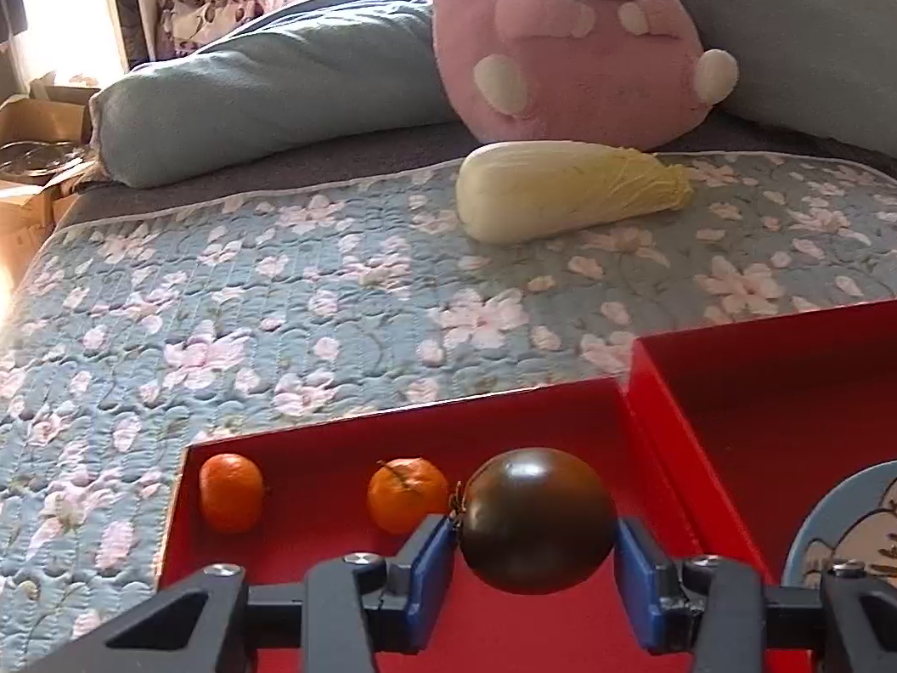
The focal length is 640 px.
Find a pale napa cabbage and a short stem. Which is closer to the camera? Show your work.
Pale napa cabbage: at (569, 189), depth ≈ 49.5 cm
Short stem: at (393, 471), depth ≈ 29.2 cm
Compare the depths: 29.2 < 49.5
Closer to the camera: short stem
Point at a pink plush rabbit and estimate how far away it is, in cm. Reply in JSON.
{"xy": [578, 11], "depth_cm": 55.9}
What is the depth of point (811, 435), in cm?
34.5
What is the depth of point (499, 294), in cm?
46.2
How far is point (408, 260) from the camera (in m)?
0.50
